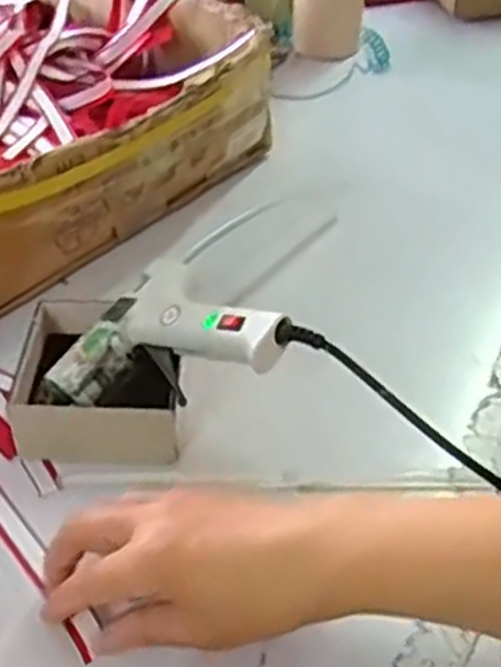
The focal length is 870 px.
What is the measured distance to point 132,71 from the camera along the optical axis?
0.801 m

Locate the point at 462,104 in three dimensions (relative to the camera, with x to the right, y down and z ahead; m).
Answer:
(0.193, -0.211, 0.813)

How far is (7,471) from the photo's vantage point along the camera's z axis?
1.649ft

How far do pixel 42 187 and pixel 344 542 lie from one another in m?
0.314

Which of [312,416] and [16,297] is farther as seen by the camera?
[16,297]

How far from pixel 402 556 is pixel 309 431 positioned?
0.533 feet

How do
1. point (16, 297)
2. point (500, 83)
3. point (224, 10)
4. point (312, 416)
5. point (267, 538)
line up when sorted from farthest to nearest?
point (500, 83) > point (224, 10) > point (16, 297) > point (312, 416) > point (267, 538)

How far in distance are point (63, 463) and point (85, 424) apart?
0.027 m

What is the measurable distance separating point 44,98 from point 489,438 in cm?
45.4

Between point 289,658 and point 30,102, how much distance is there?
50.8 centimetres

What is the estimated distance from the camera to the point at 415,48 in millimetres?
906

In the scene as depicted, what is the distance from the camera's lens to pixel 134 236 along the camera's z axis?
26.29 inches

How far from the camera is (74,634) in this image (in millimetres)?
418

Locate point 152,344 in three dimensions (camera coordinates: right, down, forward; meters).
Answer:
(-0.058, 0.006, 0.503)

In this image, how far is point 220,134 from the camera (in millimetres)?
684

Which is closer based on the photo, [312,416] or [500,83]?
[312,416]

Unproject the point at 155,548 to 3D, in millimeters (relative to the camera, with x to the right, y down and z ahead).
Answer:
(-42, 93, 376)

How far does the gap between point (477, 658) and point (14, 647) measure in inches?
8.67

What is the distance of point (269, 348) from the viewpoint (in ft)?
1.559

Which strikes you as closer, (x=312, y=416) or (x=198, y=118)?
(x=312, y=416)

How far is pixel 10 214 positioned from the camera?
557 millimetres

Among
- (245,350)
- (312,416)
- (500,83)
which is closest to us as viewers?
(245,350)

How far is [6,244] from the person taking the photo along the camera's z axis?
1.868 ft
